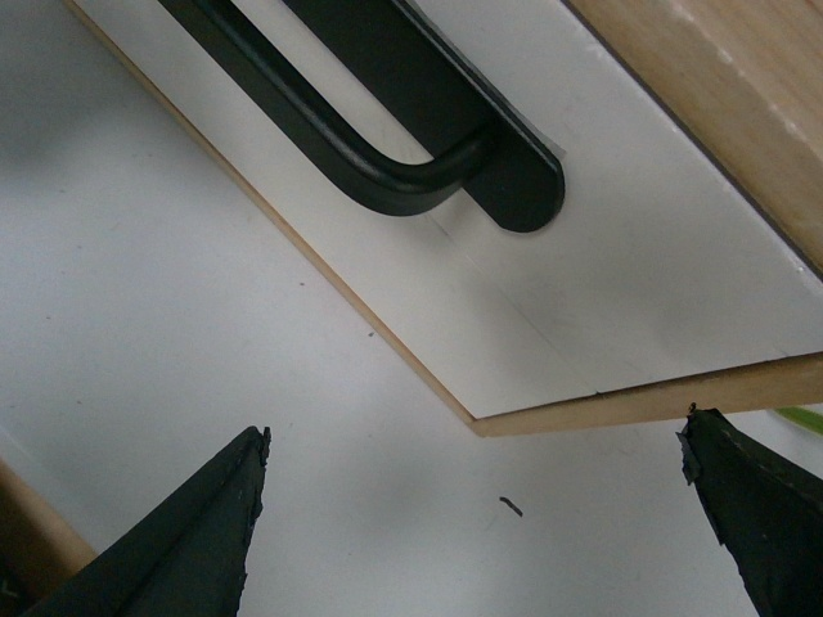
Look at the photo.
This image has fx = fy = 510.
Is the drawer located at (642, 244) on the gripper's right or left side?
Right, no doubt.
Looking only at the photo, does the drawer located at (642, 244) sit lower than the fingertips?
No.
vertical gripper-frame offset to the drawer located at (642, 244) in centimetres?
You need 2.9 centimeters up.
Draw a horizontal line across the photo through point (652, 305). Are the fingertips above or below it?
The fingertips appear below point (652, 305) in the photo.
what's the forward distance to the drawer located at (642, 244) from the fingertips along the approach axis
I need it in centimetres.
The drawer located at (642, 244) is 2.4 centimeters ahead.
